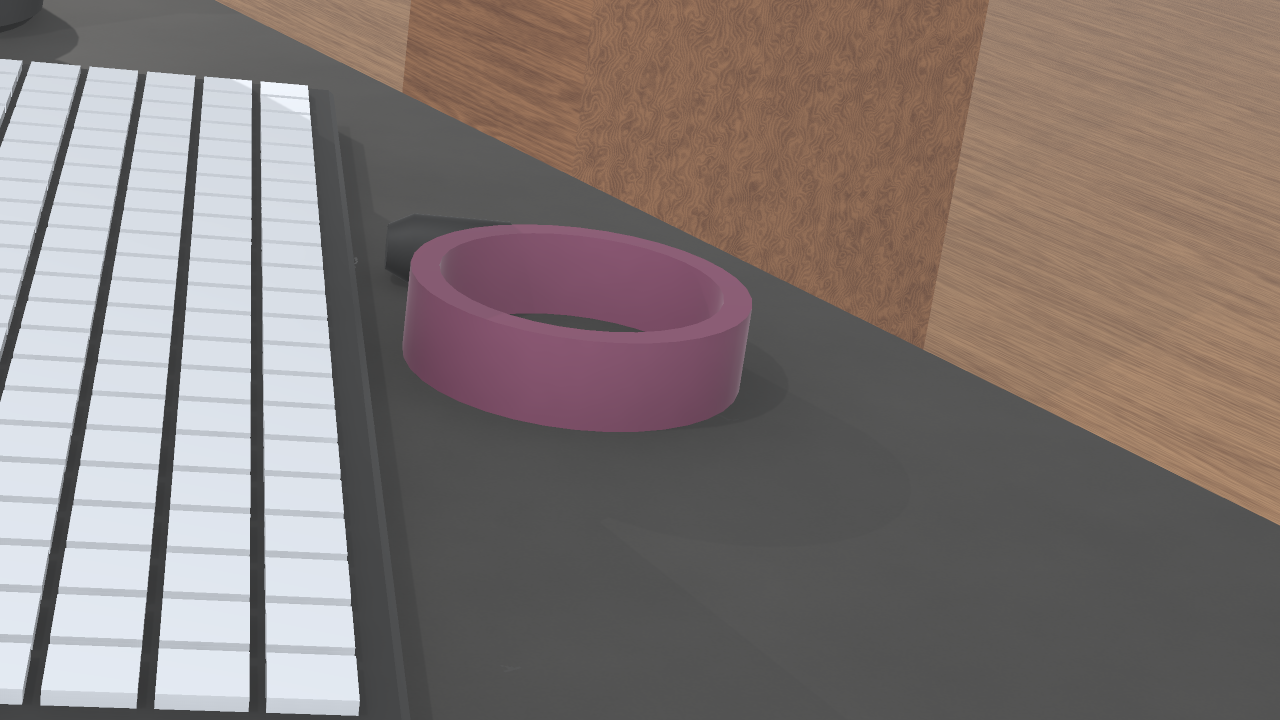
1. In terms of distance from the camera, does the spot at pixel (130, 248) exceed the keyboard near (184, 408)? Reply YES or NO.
YES
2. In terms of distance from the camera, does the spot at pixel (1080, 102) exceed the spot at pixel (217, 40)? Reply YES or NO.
YES
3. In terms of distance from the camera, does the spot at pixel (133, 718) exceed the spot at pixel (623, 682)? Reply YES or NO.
NO
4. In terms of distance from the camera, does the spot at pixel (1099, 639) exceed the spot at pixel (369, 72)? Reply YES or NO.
NO
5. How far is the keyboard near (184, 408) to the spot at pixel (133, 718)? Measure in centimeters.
12.9 cm
